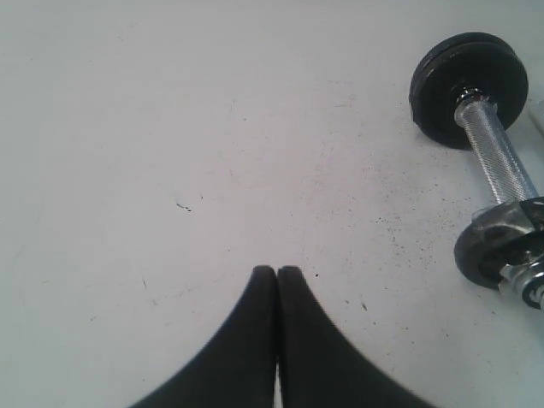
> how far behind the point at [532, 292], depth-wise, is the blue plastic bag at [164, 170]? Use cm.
I don't see the blue plastic bag anywhere in the frame.
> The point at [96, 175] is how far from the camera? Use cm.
Depth: 33.0 cm.
